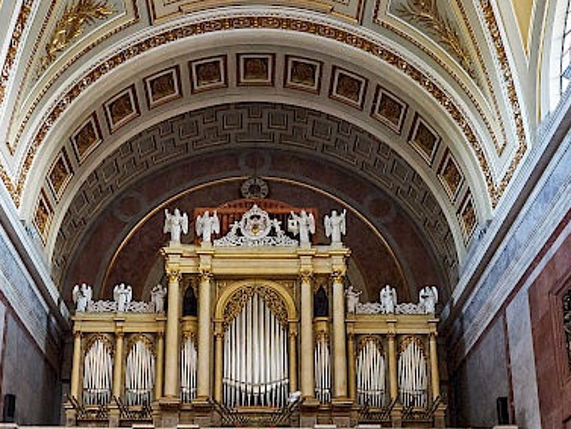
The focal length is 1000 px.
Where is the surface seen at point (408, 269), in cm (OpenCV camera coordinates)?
(266, 118, 2167)

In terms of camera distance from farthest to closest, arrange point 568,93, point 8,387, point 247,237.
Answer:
point 247,237 → point 8,387 → point 568,93

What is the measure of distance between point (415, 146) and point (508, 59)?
4.70 metres

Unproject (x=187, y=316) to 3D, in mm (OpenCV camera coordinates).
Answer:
(-1809, 1865, 18265)

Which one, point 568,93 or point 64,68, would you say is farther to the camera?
point 64,68

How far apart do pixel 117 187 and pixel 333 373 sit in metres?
6.90

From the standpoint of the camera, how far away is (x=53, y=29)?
633 inches

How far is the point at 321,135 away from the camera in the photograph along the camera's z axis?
2165cm

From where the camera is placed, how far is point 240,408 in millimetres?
17321

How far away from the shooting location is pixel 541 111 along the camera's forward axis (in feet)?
48.5

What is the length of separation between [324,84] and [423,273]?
4.76 metres

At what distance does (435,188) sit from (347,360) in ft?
13.5

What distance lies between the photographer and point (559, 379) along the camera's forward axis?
13.5 meters

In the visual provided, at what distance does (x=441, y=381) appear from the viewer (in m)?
20.4

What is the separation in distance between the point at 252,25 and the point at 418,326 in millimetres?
6425

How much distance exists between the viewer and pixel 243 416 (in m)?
17.2

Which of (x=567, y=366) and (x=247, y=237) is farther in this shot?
(x=247, y=237)

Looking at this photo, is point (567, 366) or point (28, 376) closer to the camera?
point (567, 366)

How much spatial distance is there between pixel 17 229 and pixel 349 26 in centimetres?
692

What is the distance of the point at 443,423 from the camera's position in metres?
17.7

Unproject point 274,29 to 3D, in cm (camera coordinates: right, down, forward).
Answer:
(-20, -343, 1860)

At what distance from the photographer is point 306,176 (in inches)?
880

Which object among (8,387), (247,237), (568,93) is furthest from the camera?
(247,237)
